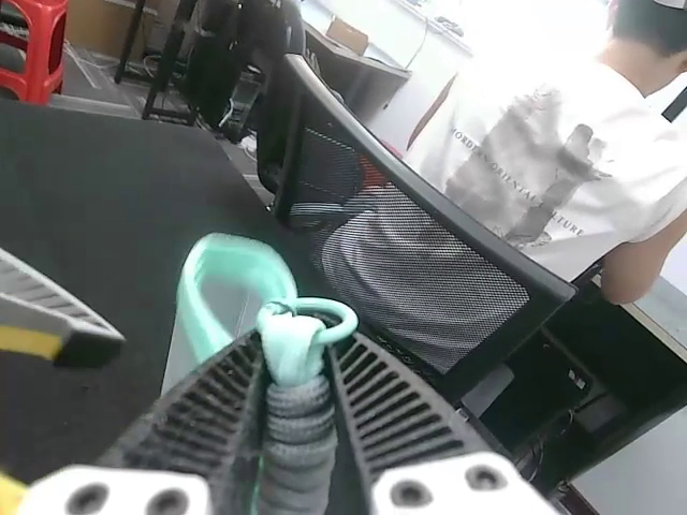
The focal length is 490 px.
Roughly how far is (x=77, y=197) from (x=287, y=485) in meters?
0.492

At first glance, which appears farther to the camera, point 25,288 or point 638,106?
point 638,106

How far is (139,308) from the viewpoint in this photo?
446 mm

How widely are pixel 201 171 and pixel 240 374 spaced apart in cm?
61.8

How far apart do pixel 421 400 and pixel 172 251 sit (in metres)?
0.471

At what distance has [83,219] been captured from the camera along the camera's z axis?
49.5cm

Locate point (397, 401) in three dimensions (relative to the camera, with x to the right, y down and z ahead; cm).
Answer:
(1.2, 3.0, 9.8)

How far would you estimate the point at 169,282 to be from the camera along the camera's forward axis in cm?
48.8

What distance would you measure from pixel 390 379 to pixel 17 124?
24.05 inches

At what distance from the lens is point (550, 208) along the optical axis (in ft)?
1.989

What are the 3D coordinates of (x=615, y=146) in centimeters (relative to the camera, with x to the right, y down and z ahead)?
(31.9, -11.9, 56.2)

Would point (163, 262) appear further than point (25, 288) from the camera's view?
Yes

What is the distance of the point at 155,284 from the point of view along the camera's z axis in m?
0.478

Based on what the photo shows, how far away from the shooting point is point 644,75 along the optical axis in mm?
582

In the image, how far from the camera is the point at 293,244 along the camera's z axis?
0.655m

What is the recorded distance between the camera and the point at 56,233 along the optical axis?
0.464 metres

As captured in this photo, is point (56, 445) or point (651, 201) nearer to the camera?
point (56, 445)
